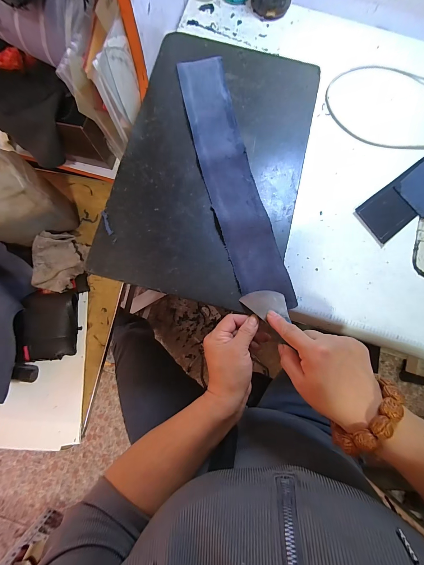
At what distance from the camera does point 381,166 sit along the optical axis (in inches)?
14.93

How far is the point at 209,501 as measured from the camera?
19.7 cm

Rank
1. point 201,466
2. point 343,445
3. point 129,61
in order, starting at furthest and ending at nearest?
point 129,61 > point 201,466 > point 343,445

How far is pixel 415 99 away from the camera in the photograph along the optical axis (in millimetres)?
403

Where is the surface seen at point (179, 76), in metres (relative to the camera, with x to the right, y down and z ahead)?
(-0.049, -0.311, 0.371)

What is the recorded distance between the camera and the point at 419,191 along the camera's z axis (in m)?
0.368

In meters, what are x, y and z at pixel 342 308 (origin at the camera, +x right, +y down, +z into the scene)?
(0.186, 0.038, 0.350)

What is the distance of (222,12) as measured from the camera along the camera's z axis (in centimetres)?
42.5

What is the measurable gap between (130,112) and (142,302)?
0.798 metres

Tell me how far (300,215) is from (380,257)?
134 mm

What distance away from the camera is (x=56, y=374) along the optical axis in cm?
51.9

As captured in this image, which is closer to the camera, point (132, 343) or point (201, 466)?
point (201, 466)

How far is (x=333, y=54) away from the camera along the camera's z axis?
1.352ft

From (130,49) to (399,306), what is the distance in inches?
20.78

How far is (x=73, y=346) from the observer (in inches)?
21.04

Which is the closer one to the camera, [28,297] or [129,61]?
[129,61]

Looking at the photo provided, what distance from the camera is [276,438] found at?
326 mm

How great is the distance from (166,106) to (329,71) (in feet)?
0.913

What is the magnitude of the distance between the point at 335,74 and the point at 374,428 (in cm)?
51.2

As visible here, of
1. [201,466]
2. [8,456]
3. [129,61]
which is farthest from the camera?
[8,456]

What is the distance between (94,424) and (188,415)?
0.948 metres

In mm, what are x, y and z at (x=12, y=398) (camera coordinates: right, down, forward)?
(-416, 243, 511)

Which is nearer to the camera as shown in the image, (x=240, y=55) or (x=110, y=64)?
(x=110, y=64)
